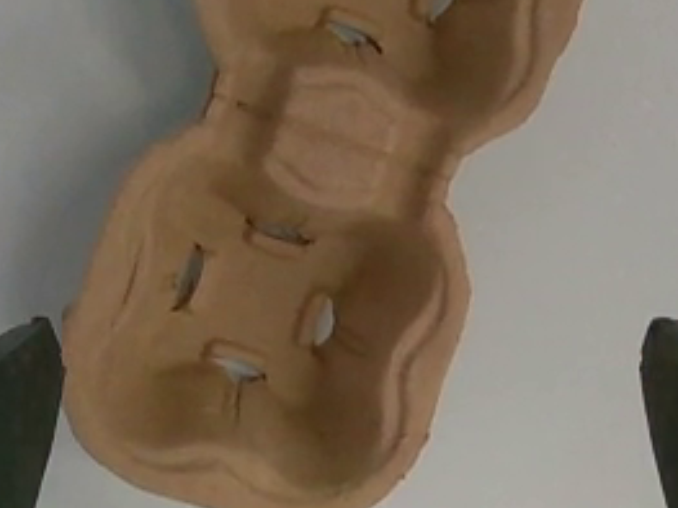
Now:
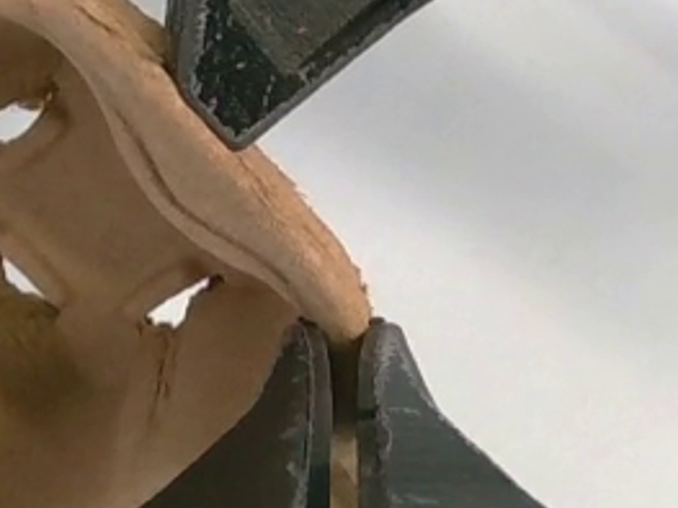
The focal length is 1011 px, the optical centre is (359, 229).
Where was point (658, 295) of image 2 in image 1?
out of view
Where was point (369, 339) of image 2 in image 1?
on the gripper
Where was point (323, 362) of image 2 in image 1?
on the gripper
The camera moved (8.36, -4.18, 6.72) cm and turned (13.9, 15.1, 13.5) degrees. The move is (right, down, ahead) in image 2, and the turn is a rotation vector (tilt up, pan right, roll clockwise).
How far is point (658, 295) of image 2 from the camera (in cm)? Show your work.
Same point in image 1: out of view, so can't triangulate
Estimated depth ≈ 39.0 cm
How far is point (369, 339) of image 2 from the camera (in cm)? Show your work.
Same point in image 1: it moves with the camera, so can't triangulate
Estimated depth ≈ 13.7 cm
